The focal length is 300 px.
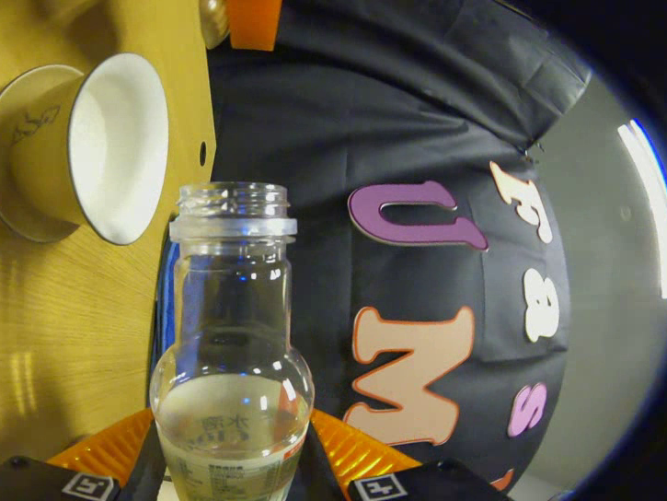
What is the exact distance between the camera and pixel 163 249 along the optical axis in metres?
0.349

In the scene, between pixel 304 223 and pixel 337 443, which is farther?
pixel 304 223

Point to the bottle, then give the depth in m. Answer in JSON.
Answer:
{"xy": [231, 374], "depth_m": 0.082}

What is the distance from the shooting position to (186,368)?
0.265 ft

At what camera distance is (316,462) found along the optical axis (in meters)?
0.086

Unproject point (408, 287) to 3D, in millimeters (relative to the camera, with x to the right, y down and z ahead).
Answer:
(181, 94, 683)

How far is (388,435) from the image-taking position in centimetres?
54.4

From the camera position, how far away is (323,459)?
0.086 meters

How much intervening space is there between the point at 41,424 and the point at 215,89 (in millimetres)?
995

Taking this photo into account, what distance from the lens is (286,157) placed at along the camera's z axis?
767mm

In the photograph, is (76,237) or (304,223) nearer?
(76,237)

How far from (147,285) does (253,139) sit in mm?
622

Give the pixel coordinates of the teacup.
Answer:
[81, 148]

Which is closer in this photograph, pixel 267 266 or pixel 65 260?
pixel 267 266

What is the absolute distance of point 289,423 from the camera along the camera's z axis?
0.086 m

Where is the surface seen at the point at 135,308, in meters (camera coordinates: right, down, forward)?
(-0.213, 0.070, 0.261)

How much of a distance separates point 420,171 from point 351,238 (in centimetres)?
40.6

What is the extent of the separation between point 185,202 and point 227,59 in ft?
3.023

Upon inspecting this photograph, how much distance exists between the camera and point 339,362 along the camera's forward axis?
1.906ft
